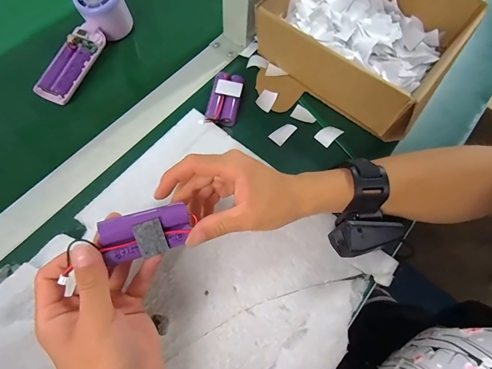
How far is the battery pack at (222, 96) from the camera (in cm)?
36.2
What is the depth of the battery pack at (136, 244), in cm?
23.3
